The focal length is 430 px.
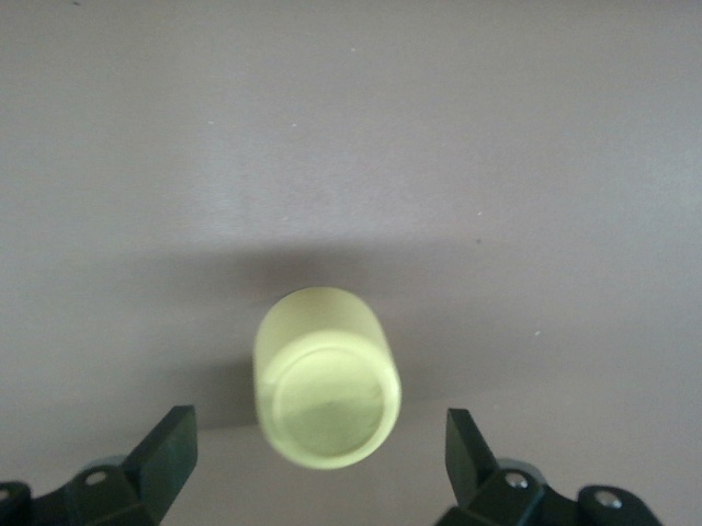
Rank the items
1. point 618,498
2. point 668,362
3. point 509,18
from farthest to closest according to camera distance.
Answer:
point 668,362
point 509,18
point 618,498

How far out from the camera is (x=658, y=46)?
266mm

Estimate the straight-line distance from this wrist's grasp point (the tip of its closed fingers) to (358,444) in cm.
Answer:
1.8

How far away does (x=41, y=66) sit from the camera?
8.82 inches

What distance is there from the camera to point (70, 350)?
0.759ft

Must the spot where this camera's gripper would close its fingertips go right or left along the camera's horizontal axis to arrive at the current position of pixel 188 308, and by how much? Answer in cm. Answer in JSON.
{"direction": "left", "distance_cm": 8.2}

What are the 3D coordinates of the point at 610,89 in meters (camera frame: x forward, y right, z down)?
(0.263, 0.161, -0.110)

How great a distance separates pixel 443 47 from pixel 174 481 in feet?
0.834

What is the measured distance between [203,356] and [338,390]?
109 mm

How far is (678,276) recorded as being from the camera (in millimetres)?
274

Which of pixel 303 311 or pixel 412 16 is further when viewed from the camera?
pixel 412 16

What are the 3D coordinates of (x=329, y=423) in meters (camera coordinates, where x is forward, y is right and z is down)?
(0.166, -0.009, 0.063)

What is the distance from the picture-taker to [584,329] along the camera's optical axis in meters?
0.268

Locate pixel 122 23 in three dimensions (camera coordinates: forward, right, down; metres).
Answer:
(0.228, -0.126, -0.131)

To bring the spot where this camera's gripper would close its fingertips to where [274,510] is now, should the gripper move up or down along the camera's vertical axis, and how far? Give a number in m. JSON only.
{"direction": "down", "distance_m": 0.086}

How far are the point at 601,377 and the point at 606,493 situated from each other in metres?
0.202

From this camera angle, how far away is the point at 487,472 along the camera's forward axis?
11.3cm

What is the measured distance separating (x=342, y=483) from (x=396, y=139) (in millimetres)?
207

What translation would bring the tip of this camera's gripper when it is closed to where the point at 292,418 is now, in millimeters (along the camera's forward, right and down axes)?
(1, -13, 0)

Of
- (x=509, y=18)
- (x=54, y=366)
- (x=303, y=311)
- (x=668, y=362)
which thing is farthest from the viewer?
(x=668, y=362)

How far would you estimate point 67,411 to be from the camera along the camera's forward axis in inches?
9.15

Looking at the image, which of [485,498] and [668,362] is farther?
[668,362]

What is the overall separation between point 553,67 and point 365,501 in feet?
0.948

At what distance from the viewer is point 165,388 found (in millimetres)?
238

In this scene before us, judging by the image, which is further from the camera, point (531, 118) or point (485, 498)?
point (531, 118)

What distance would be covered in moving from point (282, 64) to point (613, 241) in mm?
230

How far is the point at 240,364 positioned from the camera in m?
0.243
